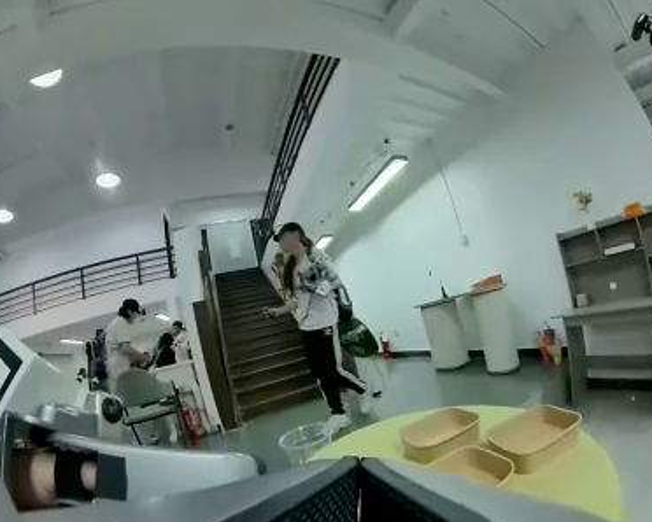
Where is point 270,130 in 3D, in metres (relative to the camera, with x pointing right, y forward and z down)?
(-1.363, 6.459, -3.196)

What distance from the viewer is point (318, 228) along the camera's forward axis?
190.37 inches

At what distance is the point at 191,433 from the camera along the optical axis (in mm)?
2024

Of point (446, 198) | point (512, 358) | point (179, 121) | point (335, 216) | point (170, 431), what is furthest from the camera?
point (179, 121)

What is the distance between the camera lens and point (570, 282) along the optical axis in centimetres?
151.6

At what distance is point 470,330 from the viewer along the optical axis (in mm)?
2479

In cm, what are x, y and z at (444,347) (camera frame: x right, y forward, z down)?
(118.2, 237.1, 83.7)

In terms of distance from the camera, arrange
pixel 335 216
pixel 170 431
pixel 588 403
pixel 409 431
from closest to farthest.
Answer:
1. pixel 409 431
2. pixel 588 403
3. pixel 170 431
4. pixel 335 216

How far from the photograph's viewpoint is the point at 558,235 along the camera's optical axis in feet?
5.284

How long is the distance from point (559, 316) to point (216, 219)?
25.909ft

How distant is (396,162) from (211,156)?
5.458 m

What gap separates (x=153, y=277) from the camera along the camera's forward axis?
602.7cm

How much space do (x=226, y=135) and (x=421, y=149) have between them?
4.913 meters

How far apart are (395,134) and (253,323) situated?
10.884 ft

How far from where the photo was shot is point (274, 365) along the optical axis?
10.283ft

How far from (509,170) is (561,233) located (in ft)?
2.480

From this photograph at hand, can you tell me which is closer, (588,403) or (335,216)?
(588,403)

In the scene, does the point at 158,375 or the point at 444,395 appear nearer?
the point at 444,395

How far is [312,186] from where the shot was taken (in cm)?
319.3

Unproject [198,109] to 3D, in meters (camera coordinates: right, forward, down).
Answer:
(-2.651, 5.258, -3.230)

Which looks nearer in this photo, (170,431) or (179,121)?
(170,431)

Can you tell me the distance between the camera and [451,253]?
9.104 ft

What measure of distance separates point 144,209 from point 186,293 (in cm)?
505.7
